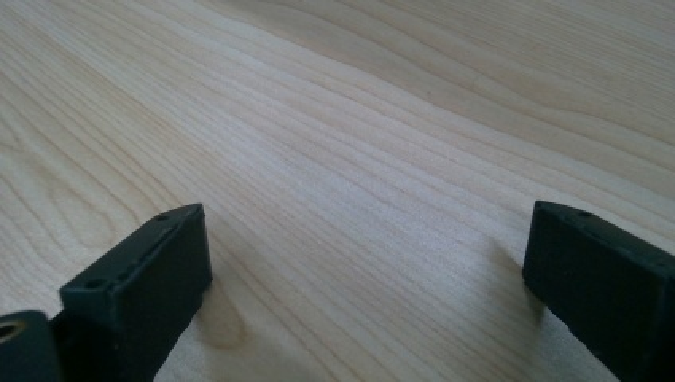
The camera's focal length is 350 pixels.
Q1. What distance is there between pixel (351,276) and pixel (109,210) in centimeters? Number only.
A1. 7.8

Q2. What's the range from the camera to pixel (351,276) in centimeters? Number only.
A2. 9.9

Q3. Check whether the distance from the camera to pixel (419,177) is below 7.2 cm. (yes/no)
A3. no

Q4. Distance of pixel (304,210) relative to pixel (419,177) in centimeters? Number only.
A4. 3.9

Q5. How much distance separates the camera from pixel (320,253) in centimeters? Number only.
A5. 10.2

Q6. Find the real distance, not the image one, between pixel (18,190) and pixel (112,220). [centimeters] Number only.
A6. 3.5

